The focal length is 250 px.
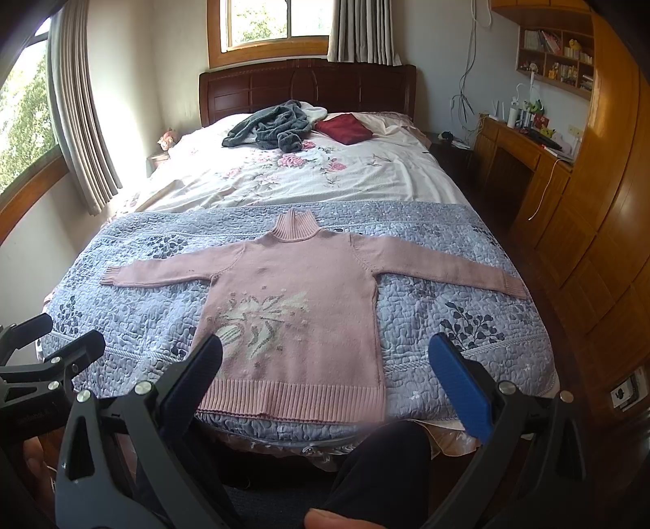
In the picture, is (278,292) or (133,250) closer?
(278,292)

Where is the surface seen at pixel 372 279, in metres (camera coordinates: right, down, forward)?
(0.119, 0.036, 0.636)

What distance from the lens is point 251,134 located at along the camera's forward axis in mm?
1405

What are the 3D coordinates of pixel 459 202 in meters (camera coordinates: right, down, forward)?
(0.578, -0.272, 0.946)

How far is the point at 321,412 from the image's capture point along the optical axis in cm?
41.2

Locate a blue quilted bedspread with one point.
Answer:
(447,326)

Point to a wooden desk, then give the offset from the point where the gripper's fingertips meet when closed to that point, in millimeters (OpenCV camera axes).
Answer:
[524, 155], offset (1519, -883, 1187)

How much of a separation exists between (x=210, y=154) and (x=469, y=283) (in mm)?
1536

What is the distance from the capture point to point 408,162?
1.226m

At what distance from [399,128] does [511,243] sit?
1210mm

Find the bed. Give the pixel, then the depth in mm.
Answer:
[325, 179], 1081 mm

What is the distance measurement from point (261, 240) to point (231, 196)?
0.358 m

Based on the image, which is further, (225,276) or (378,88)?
(378,88)

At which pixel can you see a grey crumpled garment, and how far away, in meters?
(268, 126), 1.388 meters

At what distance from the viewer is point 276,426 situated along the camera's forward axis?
39.7cm

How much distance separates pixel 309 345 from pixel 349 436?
213 millimetres

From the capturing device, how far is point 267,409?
409 millimetres

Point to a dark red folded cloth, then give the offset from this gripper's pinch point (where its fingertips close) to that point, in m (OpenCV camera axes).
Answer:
(345, 128), offset (0.125, -0.923, 1.315)

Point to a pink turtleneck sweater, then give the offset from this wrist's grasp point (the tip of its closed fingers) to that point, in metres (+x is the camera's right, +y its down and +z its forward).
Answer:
[300,309], offset (-0.061, 0.068, 0.455)

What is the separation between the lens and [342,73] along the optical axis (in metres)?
1.547

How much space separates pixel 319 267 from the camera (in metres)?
0.689

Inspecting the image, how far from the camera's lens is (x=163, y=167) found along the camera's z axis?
4.161ft

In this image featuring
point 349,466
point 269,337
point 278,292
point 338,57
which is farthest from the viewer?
point 338,57
